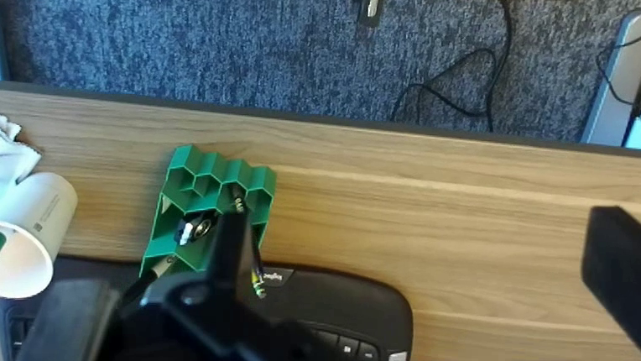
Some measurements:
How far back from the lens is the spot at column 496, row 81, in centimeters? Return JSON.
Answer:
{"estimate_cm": 131.1}
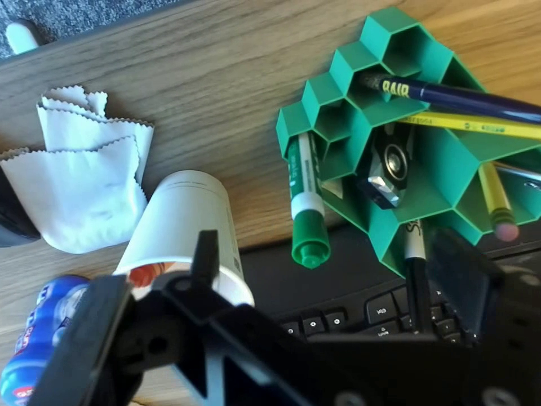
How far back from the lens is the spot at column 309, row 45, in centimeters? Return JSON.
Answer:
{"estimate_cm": 25.3}
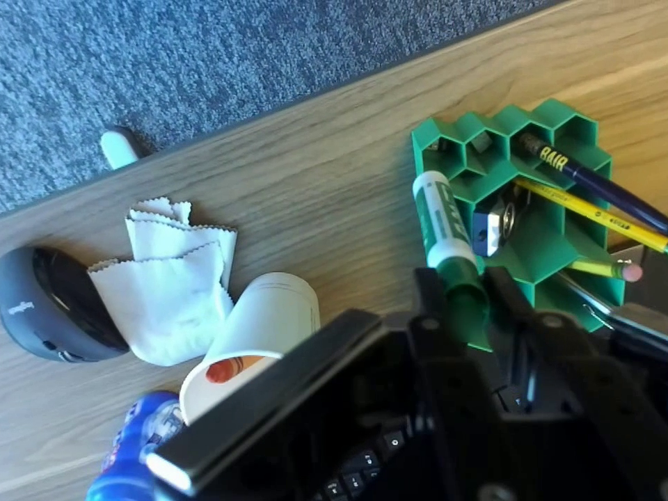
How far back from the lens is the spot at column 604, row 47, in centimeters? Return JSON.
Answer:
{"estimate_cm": 29.2}
